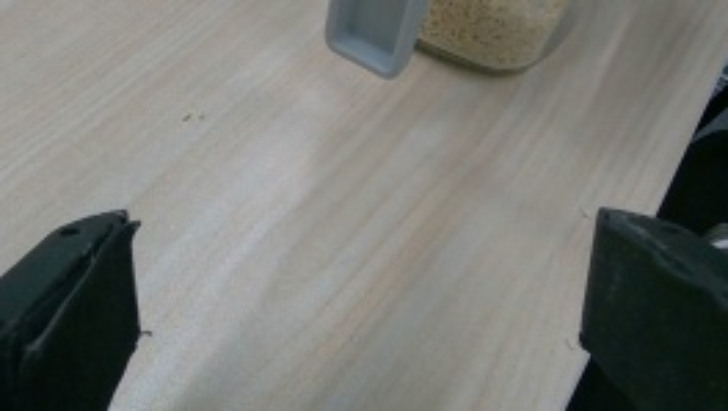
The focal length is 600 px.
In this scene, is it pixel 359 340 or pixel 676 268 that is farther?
pixel 359 340

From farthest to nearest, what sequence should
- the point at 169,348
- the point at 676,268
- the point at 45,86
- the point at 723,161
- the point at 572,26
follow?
the point at 723,161
the point at 572,26
the point at 45,86
the point at 169,348
the point at 676,268

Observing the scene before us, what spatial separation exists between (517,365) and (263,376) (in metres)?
0.057

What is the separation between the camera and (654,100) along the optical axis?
192 millimetres

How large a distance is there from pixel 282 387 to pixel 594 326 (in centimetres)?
6.4

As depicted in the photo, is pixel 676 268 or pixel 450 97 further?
pixel 450 97

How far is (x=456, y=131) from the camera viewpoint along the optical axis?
0.174 meters

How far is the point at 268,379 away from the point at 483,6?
112 mm

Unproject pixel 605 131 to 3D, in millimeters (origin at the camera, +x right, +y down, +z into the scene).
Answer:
(70, -22, 182)

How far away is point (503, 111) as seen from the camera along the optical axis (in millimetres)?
180

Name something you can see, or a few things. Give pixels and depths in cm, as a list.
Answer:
- table [6, 75]: 16.0 cm

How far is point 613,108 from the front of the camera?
18.8 cm

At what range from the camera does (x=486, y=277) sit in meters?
0.149

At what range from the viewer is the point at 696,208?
28.9 centimetres

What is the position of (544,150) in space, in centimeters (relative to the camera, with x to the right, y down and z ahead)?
(5.1, -1.6, 17.4)

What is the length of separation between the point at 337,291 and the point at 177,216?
0.044 meters

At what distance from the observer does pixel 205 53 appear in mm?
176

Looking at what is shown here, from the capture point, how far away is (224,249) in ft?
0.466
